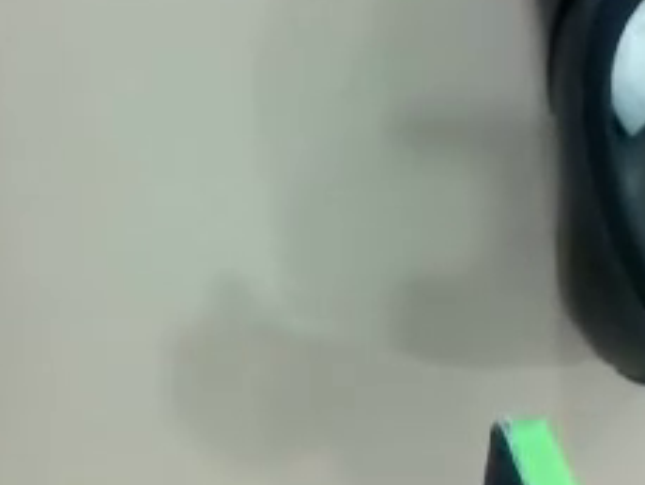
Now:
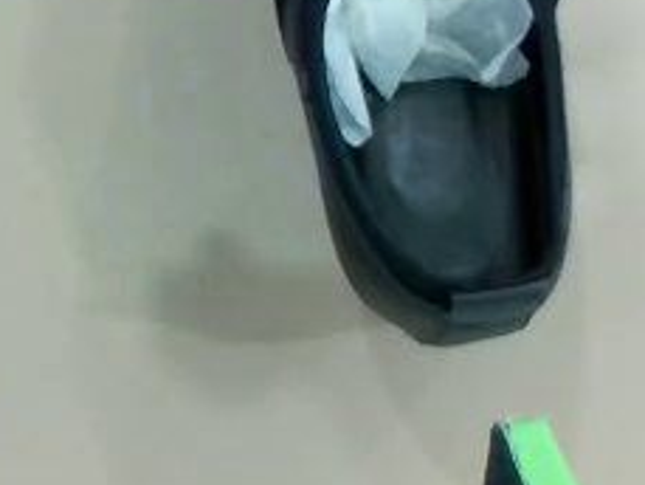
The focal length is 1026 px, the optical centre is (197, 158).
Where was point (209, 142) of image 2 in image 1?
[430, 155]
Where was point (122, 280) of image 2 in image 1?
[321, 283]
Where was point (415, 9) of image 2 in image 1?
out of view
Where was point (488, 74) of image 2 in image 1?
out of view
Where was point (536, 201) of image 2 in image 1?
out of view
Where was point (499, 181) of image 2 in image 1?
out of view
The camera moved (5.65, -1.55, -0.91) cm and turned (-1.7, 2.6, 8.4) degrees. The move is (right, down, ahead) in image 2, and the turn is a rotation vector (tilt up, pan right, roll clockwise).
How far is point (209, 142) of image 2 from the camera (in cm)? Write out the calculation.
In image 1: (430, 155)
Lens distortion: small
With the camera's turn undone = (430, 155) rotated by (1.7, -2.6, -8.4) degrees = (377, 94)
Parallax in x = 377 - 209 = 168 px
Pixels from centre = 377 - 197 = 180 px
Depth = (focal length · move right - pixels from centre · move ahead) / parallax = (1026 · 5.65 - 180 · (-0.91)) / 168 = (5796.9 - (-163.8)) / 168 = 5960.7 / 168 = 35.5 cm
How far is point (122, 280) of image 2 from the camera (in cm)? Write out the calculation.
In image 1: (321, 283)
Lens distortion: small
With the camera's turn undone = (321, 283) rotated by (1.7, -2.6, -8.4) degrees = (288, 236)
Parallax in x = 288 - 122 = 166 px
Pixels from centre = 288 - 197 = 91 px
Depth = (focal length · move right - pixels from centre · move ahead) / parallax = (1026 · 5.65 - 91 · (-0.91)) / 166 = (5796.9 - (-82.81)) / 166 = 5879.71 / 166 = 35.4 cm
